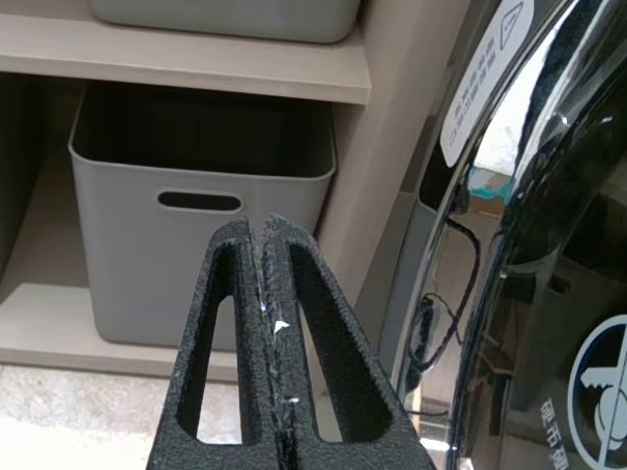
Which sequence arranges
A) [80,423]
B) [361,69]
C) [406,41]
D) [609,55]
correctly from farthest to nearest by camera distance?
[80,423], [361,69], [406,41], [609,55]

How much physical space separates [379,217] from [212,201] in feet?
0.580

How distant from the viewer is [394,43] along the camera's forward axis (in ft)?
1.636

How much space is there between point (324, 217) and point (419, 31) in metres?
0.254

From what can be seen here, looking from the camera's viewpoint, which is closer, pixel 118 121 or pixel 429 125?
pixel 429 125

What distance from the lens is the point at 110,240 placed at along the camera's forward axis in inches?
26.37

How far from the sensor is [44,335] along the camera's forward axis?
2.559 ft

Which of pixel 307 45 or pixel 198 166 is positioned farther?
pixel 198 166

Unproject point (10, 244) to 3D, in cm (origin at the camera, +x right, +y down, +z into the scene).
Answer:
(-40.0, 1.2, 83.3)

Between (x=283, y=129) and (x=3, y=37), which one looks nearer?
(x=3, y=37)

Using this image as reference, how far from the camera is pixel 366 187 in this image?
1.831 ft

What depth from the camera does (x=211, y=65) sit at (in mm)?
542

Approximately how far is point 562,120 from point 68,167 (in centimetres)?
83.7

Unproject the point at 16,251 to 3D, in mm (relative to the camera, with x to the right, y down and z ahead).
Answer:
(-403, 20, 853)

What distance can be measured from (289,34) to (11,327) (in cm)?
49.7

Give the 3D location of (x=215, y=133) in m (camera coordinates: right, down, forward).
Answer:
(-0.119, -0.121, 0.787)

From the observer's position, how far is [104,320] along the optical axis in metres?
0.768

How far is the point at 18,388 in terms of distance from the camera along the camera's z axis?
0.753 meters

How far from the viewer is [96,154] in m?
0.690

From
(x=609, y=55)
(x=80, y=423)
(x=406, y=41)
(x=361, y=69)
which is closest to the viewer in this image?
(x=609, y=55)

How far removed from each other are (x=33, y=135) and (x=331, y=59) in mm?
517

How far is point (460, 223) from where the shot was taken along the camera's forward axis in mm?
330

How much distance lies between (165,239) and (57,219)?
30.7 centimetres
